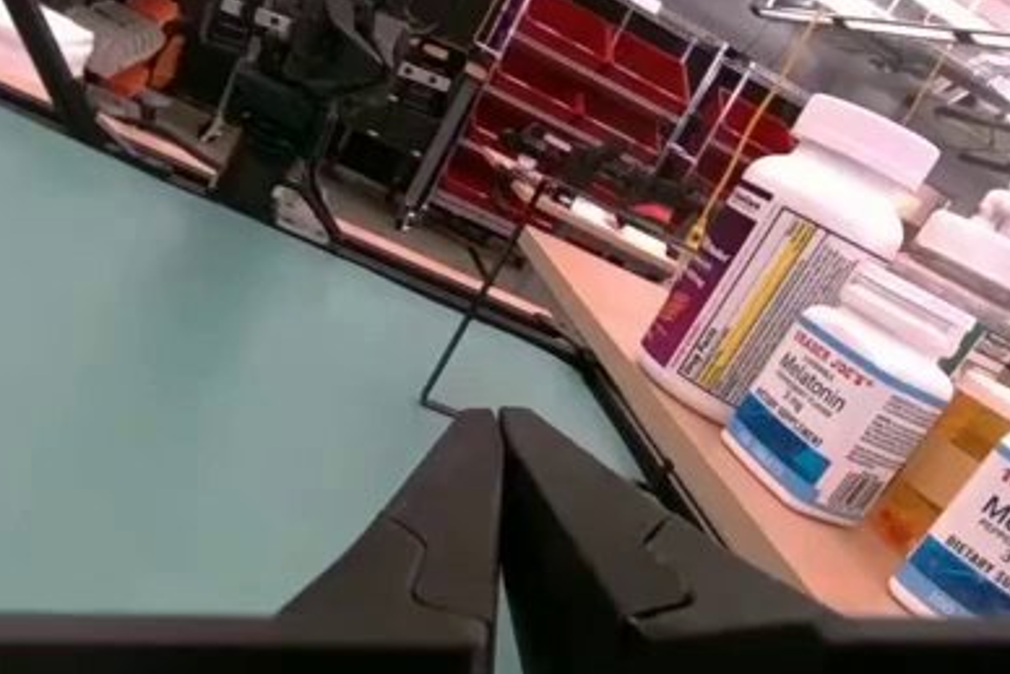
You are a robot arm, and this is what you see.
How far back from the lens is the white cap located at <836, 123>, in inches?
12.3
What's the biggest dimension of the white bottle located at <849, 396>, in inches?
3.1
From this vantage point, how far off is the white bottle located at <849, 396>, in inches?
10.7
